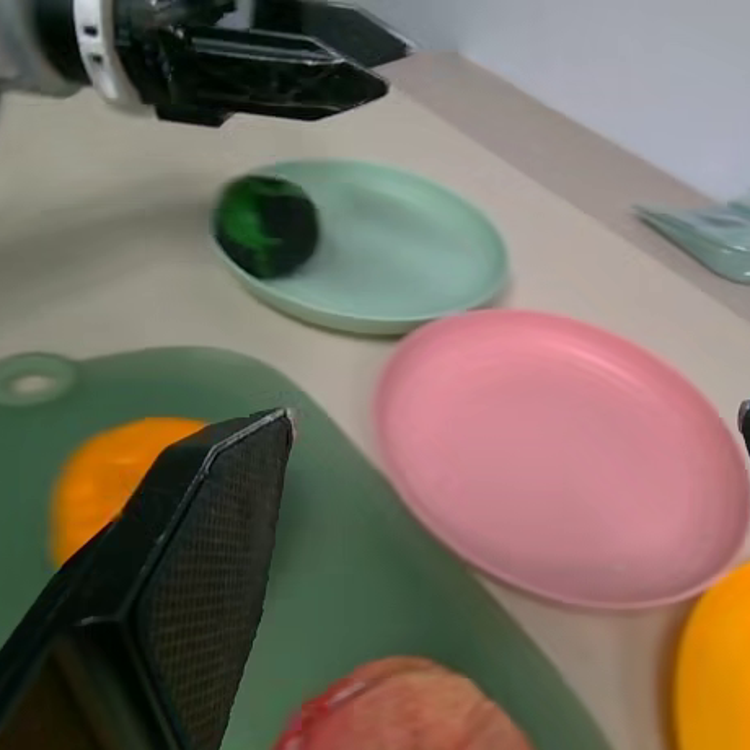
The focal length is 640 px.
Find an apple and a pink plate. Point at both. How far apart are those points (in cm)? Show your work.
Apple: at (411, 724), depth ~ 17.0 cm
Pink plate: at (564, 458), depth ~ 34.2 cm
Offset in the image plane ~ 8.8 cm
Depth offset = 34.2 - 17.0 = 17.2 cm
Distance = sqrt(offset in the image plane**2 + depth offset**2) = sqrt(8.8**2 + 17.2**2) = 19.3 cm
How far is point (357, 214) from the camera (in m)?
0.477
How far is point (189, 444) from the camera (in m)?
0.080
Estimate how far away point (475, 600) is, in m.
0.268
